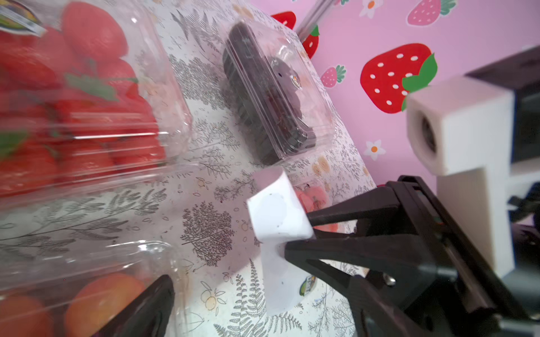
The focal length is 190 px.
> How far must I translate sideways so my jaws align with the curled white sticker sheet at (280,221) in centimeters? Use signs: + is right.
1.0
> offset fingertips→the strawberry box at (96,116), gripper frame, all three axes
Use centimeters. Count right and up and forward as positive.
[-11.4, 6.3, 7.0]
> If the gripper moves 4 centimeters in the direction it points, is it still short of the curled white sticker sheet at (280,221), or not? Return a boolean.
false
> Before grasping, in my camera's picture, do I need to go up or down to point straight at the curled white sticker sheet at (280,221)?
up
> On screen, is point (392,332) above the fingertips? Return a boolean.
false
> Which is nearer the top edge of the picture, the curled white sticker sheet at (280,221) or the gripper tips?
the curled white sticker sheet at (280,221)
